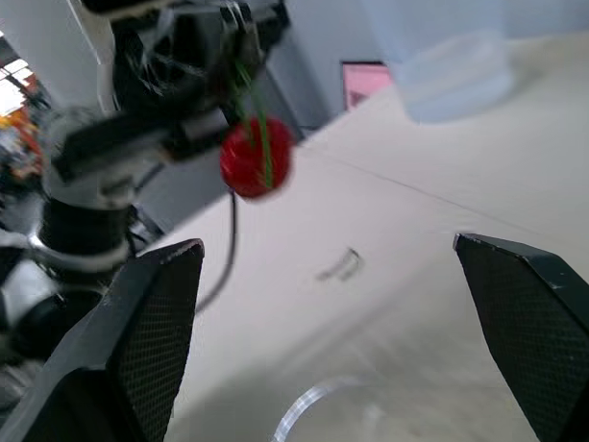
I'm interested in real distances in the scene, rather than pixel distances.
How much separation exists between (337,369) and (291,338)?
0.065 m

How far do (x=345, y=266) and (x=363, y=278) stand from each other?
0.032m

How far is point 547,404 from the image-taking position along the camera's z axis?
67mm

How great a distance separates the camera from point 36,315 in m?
0.265

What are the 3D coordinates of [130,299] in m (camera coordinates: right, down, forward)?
(-0.029, 0.014, 0.066)

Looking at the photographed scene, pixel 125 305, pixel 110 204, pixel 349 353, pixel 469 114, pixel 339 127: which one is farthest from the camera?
pixel 339 127

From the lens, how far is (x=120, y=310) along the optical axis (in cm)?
6.4

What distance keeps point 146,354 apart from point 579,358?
7.1cm

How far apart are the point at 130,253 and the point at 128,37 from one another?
0.621 feet

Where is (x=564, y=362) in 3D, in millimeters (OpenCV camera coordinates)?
(45, 24, 62)

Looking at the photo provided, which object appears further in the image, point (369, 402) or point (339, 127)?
point (339, 127)

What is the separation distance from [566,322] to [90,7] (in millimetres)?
197

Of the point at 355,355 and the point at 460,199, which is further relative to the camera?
the point at 460,199

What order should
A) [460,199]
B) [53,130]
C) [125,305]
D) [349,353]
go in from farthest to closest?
[460,199]
[349,353]
[53,130]
[125,305]

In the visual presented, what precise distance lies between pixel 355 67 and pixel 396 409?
923 millimetres

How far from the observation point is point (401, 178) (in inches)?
19.19

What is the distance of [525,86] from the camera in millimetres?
515

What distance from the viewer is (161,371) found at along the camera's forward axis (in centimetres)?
7.1

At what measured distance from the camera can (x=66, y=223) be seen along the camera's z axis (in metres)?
0.260

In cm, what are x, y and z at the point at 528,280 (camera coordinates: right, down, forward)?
(4.5, 1.1, 7.1)

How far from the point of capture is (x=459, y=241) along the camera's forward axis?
103mm

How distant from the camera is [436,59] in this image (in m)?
0.508

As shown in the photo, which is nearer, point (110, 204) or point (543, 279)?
point (543, 279)
